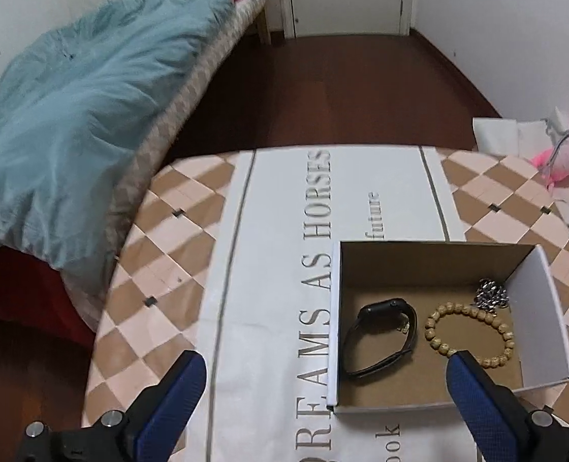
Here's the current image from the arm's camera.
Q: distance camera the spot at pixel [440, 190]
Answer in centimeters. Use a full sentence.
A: In this image, the depth of the spot at pixel [440, 190] is roughly 33.8 cm.
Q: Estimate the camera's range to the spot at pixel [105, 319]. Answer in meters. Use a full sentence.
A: From the viewpoint of this photo, the spot at pixel [105, 319] is 0.296 m away.
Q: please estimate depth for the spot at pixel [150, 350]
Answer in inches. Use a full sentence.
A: The camera sees the spot at pixel [150, 350] at a depth of 10.6 in.
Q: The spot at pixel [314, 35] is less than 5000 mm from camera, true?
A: Yep
